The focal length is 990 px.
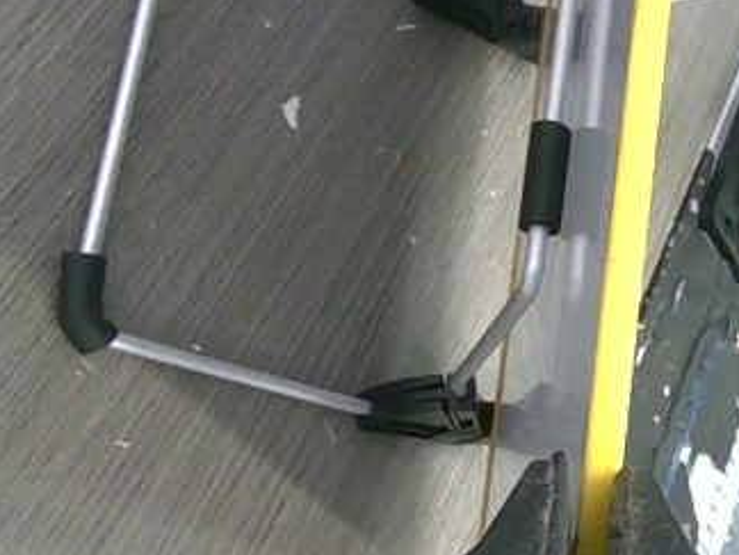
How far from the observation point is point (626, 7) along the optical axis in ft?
0.53

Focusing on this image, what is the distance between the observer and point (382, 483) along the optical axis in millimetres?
342

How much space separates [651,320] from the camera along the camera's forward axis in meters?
0.47

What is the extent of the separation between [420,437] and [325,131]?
0.11 m

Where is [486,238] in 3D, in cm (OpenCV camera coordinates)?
(4.6, -1.5, 38.8)

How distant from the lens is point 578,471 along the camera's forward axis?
0.14 m

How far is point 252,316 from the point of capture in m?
0.32

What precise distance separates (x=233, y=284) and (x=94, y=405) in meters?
0.06

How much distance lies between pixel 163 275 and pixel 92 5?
0.241 feet

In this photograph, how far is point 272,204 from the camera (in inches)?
12.72

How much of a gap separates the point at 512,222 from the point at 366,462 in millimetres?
119

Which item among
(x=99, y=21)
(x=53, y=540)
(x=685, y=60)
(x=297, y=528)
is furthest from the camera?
(x=685, y=60)

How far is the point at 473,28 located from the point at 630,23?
233mm

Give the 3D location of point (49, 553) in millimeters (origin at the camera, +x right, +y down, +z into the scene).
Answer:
(-79, 71, 268)

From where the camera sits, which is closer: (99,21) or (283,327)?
(99,21)

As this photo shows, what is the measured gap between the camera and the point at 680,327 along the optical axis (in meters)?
0.48

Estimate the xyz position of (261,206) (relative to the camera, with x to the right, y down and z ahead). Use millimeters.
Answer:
(-31, -21, 321)

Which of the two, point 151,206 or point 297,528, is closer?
point 151,206

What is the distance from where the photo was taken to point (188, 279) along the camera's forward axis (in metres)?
0.30

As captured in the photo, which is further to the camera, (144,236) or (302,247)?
(302,247)

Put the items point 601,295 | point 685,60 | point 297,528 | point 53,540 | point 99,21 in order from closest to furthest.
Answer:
point 601,295
point 53,540
point 99,21
point 297,528
point 685,60

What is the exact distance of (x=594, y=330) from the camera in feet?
0.48

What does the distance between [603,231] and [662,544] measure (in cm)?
6.5
